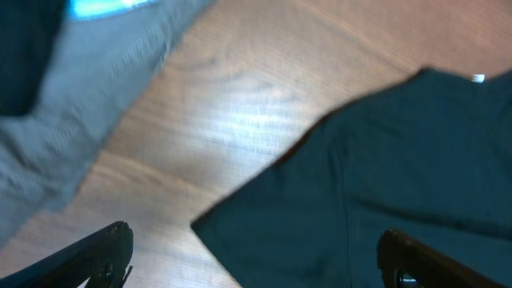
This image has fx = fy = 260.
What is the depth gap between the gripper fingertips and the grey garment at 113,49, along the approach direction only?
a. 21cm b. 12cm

b. 12cm

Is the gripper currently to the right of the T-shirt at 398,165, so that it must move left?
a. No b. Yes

a. No

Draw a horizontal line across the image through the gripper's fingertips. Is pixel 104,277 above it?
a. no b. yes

a. no

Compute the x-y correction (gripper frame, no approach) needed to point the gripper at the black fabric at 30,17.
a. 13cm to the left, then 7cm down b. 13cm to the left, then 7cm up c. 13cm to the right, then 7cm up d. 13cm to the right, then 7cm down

b. 13cm to the left, then 7cm up

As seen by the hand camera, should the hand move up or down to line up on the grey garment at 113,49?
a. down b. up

b. up

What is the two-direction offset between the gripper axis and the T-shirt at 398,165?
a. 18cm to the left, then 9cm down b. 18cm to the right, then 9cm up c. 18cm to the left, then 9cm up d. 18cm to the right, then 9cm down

d. 18cm to the right, then 9cm down

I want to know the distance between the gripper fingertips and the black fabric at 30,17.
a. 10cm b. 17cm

b. 17cm

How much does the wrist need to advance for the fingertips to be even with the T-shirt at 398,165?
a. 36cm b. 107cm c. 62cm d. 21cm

d. 21cm

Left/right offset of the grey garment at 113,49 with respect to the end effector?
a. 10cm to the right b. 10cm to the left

b. 10cm to the left

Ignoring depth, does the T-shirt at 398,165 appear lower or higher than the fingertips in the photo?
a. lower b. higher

b. higher

